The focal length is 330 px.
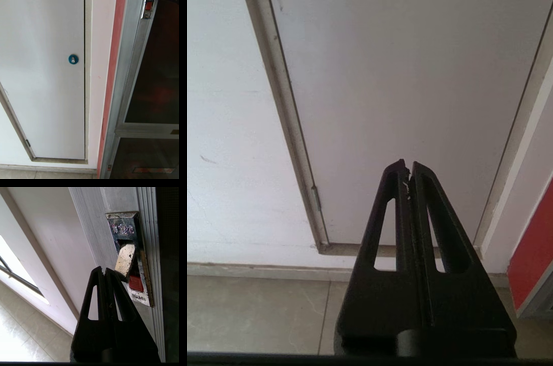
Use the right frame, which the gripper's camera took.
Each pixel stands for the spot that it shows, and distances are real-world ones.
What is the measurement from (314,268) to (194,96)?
72.3 centimetres

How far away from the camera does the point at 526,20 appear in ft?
1.99

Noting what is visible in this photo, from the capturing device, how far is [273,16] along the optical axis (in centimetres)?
65.0

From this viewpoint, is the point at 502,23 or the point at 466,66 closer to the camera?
the point at 502,23

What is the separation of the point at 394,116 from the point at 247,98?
331mm

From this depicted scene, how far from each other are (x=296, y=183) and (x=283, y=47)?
36.8 cm

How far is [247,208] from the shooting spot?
1.03 metres

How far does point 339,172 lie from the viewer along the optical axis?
928 millimetres

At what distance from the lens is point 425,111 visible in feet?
2.50

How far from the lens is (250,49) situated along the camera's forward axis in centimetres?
66.9

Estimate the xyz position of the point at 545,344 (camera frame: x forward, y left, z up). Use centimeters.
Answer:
(107.1, -58.2, -53.3)

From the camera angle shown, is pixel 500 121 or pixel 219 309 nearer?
pixel 500 121

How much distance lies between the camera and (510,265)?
1.08 metres

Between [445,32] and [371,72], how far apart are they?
0.17 metres

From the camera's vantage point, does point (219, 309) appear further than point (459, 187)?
Yes

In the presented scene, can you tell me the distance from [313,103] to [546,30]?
498 mm

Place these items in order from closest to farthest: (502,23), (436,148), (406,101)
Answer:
(502,23) < (406,101) < (436,148)

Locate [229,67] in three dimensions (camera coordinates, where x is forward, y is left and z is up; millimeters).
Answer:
(701, 291, 239)

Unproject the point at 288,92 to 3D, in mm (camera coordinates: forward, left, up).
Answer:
(765, 184, 205)

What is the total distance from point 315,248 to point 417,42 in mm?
759

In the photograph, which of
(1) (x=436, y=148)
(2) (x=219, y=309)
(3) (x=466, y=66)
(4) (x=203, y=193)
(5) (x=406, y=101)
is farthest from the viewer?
(2) (x=219, y=309)

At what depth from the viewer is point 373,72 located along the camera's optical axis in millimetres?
707

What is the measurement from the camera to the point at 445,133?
79.9cm
